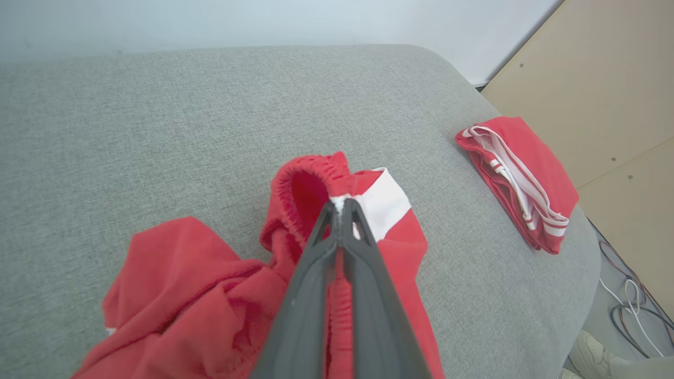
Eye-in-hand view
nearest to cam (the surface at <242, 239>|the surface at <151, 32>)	The surface at <242, 239>.
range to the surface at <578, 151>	93 cm.
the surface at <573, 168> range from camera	96 cm.
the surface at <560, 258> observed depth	30 cm.
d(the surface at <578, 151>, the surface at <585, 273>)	90 cm.
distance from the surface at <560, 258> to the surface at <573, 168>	95 cm.
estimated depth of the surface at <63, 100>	18 cm.
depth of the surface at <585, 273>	32 cm.
